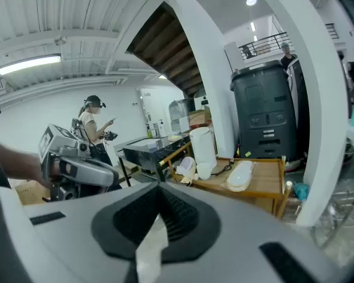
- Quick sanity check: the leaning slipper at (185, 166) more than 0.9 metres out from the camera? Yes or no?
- No.
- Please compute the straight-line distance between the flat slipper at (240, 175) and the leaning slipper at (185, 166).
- Around 0.36 metres.
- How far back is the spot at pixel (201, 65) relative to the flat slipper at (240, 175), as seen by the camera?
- Around 0.40 metres.
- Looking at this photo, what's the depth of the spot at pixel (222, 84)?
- Around 1.15 metres.
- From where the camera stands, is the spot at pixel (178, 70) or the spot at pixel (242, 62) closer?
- The spot at pixel (242, 62).
